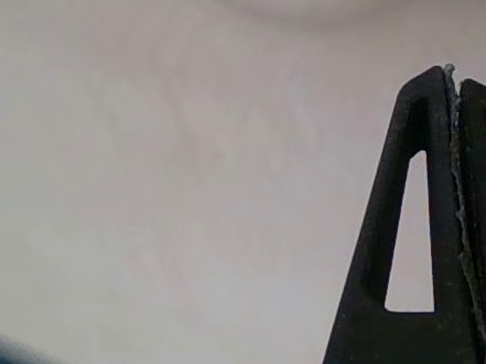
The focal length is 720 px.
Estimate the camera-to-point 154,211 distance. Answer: around 48.3 centimetres
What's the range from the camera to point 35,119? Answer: around 53.0 centimetres
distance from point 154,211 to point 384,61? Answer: around 17.7 centimetres
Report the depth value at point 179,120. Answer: around 48.2 centimetres
